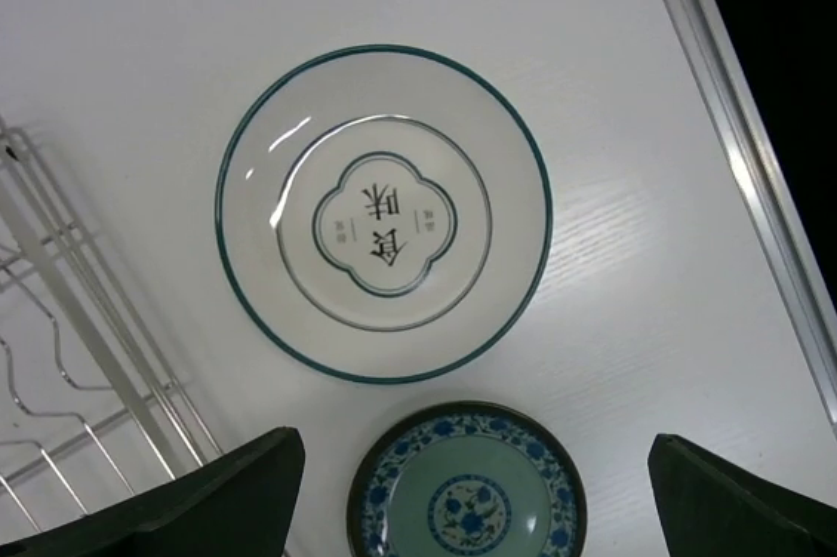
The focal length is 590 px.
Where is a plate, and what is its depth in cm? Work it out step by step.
Location: (384, 212)
Edge pixels: (215, 214), (551, 214)
Apparent span = 551 − 215 = 336 px
True span ≈ 20.9 cm
Depth = focal length × true span ÷ apparent span = 590 × 20.9 ÷ 336 = 36.7 cm
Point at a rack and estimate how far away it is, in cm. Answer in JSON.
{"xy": [101, 424], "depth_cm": 36.3}
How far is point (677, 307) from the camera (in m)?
0.376
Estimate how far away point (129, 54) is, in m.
0.352
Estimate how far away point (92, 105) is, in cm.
35.2
